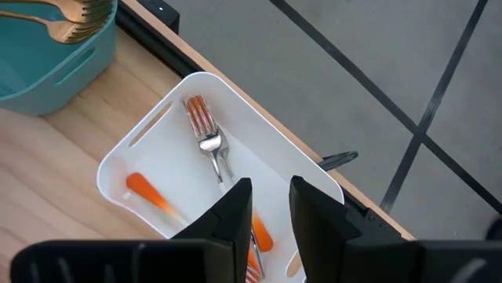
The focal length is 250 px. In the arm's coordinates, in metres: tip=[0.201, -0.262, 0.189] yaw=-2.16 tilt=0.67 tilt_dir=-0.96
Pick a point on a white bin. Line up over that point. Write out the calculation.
White bin: at (158, 134)
Going straight down, the gripper lands at: (212, 200)
Error right in the picture ≈ -0.064 m
Error up in the picture ≈ 0.070 m
Picture right, in the arm's axes = (cos(yaw), sin(yaw)) = (cos(-2.16), sin(-2.16)) = (-0.556, -0.831)
Picture up, in the arm's axes = (-sin(yaw), cos(yaw)) = (0.831, -0.556)
Move = error right * picture right + error up * picture up = -0.064 * (-0.556, -0.831) + 0.070 * (0.831, -0.556) = (0.094, 0.014) m
New position = tip + move = (0.201, -0.262) + (0.094, 0.014) = (0.295, -0.248) m
Distance to move = sqrt(0.094^2 + 0.014^2) = 0.095 m
Lined up before the move (within 0.02 m)? 0.095 >= 0.02, so no
